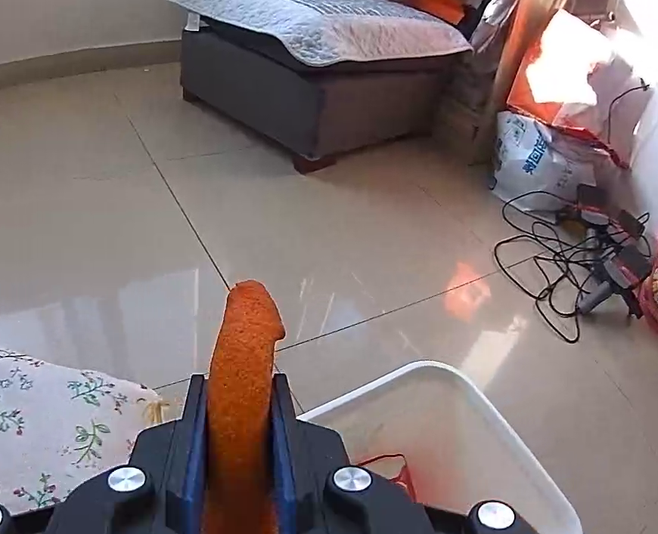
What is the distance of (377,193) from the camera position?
3.533 ft

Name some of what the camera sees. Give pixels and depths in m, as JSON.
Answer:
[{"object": "white trash bin", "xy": [512, 457], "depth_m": 0.329}]

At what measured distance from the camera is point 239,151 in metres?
1.105

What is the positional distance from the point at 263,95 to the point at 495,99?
645 mm

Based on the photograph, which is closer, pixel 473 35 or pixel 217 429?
pixel 217 429

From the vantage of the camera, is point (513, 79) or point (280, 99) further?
point (513, 79)

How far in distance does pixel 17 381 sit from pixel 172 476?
28.2cm

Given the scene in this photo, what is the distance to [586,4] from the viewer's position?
3.502ft

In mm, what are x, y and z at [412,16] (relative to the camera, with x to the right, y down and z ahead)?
(241, -640, 1071)

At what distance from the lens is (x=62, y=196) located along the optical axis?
2.774ft

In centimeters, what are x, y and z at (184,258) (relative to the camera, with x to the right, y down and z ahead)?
(-24.9, -1.5, 78.4)

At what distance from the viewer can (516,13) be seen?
1.025 meters

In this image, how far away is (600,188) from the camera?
111.4 centimetres

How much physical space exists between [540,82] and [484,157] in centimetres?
30.0

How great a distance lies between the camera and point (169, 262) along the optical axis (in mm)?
768

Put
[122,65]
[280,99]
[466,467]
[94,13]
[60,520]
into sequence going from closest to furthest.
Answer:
[60,520]
[466,467]
[280,99]
[94,13]
[122,65]

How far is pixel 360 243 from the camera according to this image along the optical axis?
91.6 centimetres

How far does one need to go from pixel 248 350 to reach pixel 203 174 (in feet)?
3.134
